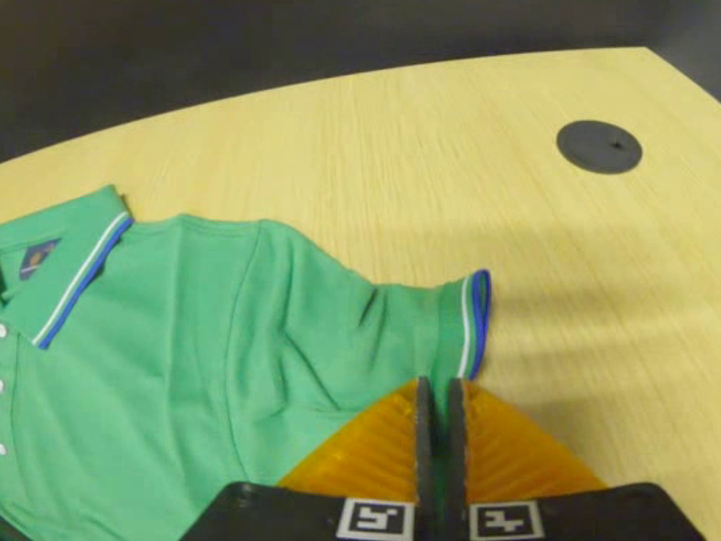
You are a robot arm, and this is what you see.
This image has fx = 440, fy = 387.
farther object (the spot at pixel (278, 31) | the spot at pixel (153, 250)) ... spot at pixel (278, 31)
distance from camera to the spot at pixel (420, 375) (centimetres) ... 17
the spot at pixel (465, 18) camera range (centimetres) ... 29
